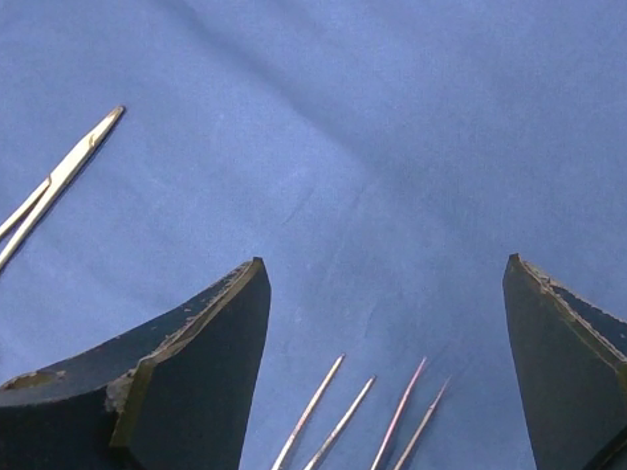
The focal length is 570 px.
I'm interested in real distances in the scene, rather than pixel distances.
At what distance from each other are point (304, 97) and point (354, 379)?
0.394 ft

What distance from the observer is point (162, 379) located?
3.31 inches

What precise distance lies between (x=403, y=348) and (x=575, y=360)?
0.140m

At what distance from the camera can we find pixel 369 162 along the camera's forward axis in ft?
0.784

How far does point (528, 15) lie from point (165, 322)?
0.207m

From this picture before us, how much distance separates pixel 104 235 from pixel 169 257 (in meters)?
0.031

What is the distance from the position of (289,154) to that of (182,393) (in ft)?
0.543

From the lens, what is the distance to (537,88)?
229 millimetres

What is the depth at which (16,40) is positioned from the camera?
28.0cm

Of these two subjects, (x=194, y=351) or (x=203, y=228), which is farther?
(x=203, y=228)

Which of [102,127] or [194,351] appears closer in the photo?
[194,351]

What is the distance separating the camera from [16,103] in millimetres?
275

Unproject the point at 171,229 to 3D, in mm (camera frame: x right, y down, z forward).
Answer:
(-59, -3, 252)

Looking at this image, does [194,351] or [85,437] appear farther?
[194,351]

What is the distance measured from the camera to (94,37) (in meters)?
0.272

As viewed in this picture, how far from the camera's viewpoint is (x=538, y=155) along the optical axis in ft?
0.738

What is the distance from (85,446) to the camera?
65mm

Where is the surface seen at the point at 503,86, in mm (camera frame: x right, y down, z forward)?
(80, -63, 232)

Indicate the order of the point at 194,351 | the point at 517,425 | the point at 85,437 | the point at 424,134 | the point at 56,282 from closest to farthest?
the point at 85,437
the point at 194,351
the point at 517,425
the point at 424,134
the point at 56,282

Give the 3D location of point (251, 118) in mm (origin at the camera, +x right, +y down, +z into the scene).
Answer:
(-26, -51, 252)

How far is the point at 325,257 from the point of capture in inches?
9.33

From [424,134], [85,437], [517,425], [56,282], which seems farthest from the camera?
[56,282]

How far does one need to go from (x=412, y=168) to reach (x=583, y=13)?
101 mm
